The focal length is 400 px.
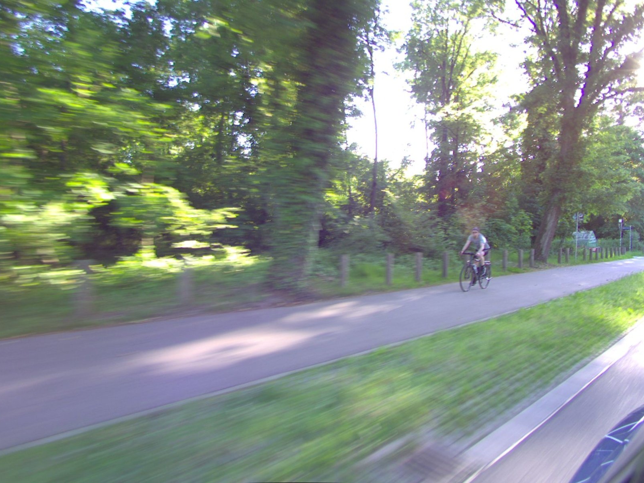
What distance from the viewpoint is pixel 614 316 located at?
317 inches

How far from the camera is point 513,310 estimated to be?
8255 millimetres

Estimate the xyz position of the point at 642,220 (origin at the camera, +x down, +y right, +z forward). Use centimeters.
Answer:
(-238, 3722, 4911)

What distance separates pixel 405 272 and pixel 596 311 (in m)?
5.38

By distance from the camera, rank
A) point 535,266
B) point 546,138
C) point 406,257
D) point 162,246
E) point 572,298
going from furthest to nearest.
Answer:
1. point 546,138
2. point 535,266
3. point 406,257
4. point 162,246
5. point 572,298

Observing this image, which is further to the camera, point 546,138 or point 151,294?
point 546,138

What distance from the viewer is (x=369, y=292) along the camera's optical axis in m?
9.65

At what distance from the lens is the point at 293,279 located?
8043 millimetres

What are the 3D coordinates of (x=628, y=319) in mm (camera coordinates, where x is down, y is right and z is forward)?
(1414, 5775, 7965)

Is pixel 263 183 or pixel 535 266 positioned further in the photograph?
pixel 535 266

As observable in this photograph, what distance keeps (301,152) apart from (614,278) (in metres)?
13.7

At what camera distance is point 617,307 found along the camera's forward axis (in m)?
9.01

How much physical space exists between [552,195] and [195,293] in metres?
19.1

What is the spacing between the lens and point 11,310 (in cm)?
551

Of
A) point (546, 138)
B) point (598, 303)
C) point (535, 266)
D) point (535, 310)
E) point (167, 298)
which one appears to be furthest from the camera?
point (546, 138)

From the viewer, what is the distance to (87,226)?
6.86m

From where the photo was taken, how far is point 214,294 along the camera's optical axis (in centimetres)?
753

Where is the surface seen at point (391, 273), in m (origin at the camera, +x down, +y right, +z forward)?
(0.82, 1.83, 10.76)

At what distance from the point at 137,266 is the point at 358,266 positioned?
6.09m

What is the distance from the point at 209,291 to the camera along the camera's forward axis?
7803 millimetres

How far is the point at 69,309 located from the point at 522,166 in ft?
105

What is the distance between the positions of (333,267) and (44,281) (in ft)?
21.4

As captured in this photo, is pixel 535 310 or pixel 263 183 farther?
pixel 263 183
